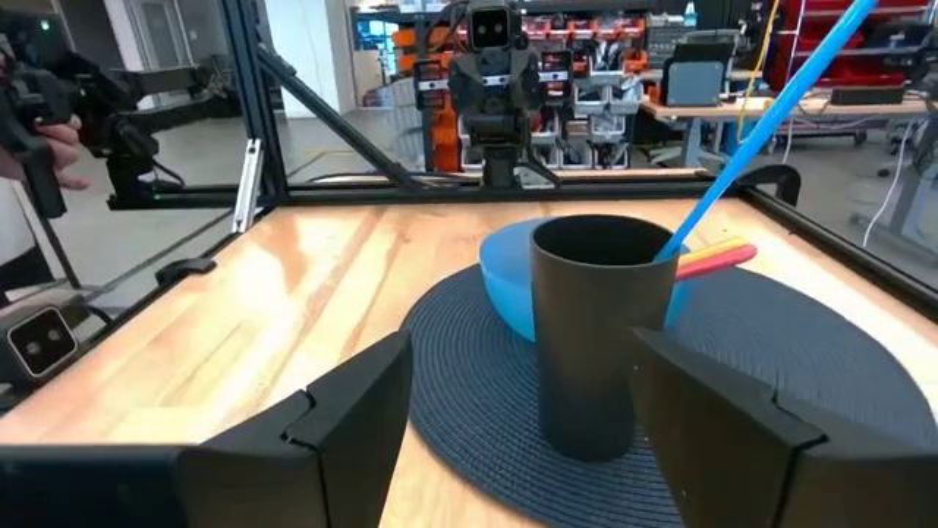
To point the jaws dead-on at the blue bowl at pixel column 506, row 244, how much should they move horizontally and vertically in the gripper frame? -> Shift 1.9 centimeters right and 7.9 centimeters down.
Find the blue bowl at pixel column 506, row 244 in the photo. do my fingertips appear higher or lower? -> The fingertips are lower in the photo.
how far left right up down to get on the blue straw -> Shift it 13.6 centimeters right and 7.8 centimeters up.
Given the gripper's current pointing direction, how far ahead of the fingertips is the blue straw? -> Approx. 11.0 centimeters.
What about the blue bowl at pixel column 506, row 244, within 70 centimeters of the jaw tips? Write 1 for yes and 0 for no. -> 1
